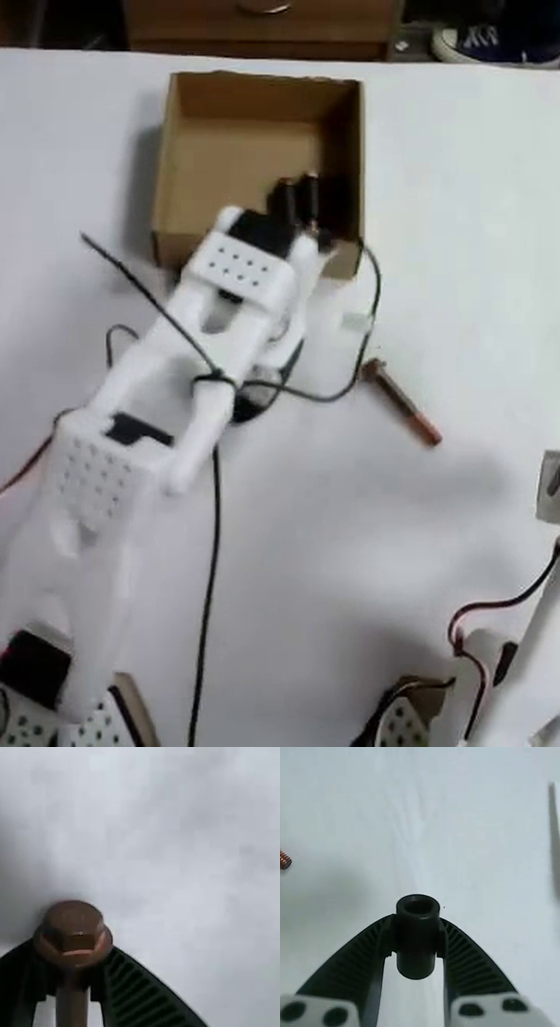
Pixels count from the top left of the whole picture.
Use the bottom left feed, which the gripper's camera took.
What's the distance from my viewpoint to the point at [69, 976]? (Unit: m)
approximately 0.114m
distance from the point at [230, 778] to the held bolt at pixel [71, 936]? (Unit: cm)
approximately 5.5cm
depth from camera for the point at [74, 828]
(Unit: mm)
approximately 106mm
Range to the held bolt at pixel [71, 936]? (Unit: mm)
approximately 109mm
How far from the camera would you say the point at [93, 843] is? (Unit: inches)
approximately 4.3in
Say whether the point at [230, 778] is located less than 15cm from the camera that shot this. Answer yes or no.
yes
